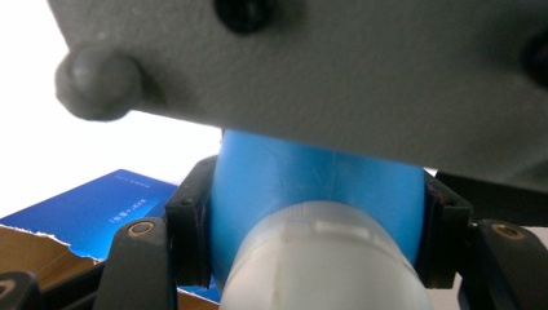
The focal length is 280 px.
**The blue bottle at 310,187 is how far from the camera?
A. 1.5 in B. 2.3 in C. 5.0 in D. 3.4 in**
D

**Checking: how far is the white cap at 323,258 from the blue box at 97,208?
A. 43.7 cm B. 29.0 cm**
B

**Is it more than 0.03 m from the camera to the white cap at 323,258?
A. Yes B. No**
A

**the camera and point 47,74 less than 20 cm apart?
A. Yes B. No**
B

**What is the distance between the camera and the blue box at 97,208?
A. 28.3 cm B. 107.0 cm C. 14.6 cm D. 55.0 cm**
A

